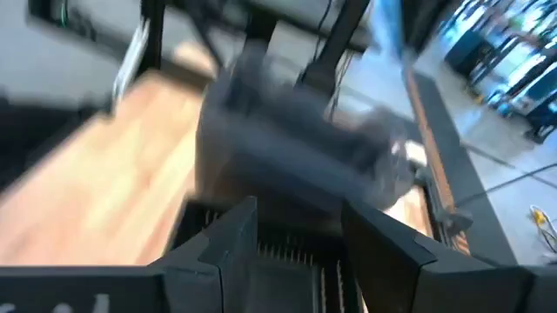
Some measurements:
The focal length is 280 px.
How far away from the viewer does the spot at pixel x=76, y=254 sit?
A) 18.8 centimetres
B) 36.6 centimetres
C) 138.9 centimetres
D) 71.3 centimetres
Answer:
B
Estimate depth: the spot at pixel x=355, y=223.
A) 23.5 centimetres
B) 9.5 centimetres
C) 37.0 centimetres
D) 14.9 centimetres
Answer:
B
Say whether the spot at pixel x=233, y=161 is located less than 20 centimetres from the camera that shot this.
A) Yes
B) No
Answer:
B
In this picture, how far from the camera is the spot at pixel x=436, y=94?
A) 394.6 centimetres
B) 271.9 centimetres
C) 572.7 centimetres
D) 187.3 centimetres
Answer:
A
